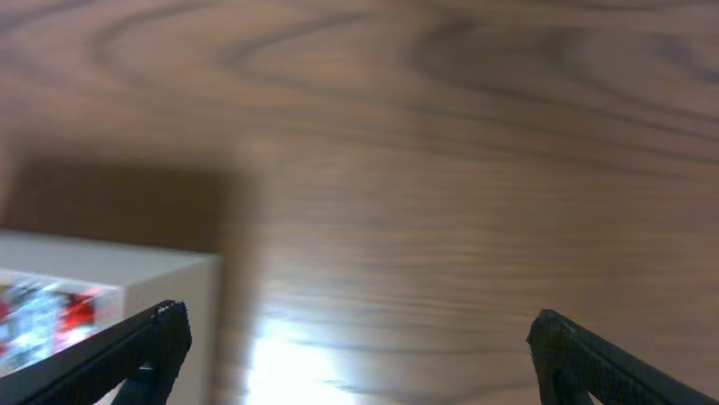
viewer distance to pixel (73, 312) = 20.0 cm
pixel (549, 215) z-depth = 24.9 cm
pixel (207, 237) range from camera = 26.8 cm
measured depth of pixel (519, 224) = 25.1 cm
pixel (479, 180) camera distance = 25.3 cm
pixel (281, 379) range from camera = 26.2 cm
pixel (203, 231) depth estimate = 26.8 cm
